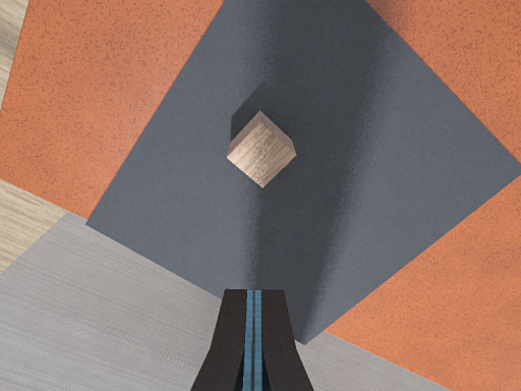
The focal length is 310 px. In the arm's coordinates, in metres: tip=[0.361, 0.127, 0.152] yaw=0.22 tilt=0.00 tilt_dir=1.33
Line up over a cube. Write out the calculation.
Cube: pixel (261, 150)
Going straight down, the gripper lands at: (256, 149)
Gap right in the picture ≈ 0.004 m
Gap up in the picture ≈ -0.001 m
Picture right, in the arm's axes = (cos(yaw), sin(yaw)) = (cos(0.22), sin(0.22)) = (0.976, 0.218)
Picture up, in the arm's axes = (-sin(yaw), cos(yaw)) = (-0.218, 0.976)
Move = gap right * picture right + gap up * picture up = 0.004 * (0.976, 0.218) + (-0.001) * (-0.218, 0.976) = (0.004, 0.000) m
Target = tip + move = (0.361, 0.127) + (0.004, 0.000) = (0.365, 0.127) m
Length of the move = sqrt(0.004^2 + 0.000^2) = 0.004 m
Lined up already (within 0.02 m)? 0.004 < 0.02, so yes
